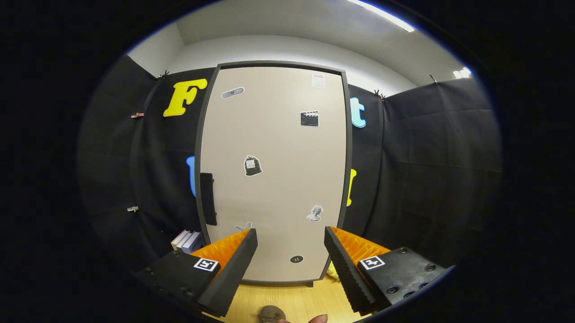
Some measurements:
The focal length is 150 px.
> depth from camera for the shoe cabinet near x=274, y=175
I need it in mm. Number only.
316
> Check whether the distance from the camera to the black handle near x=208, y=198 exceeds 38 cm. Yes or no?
No.
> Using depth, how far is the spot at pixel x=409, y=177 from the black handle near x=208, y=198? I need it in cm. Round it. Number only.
100
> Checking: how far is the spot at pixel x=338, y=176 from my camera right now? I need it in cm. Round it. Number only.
33
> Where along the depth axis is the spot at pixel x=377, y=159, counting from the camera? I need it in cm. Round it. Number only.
88
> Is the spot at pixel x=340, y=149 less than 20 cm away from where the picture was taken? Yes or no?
No.
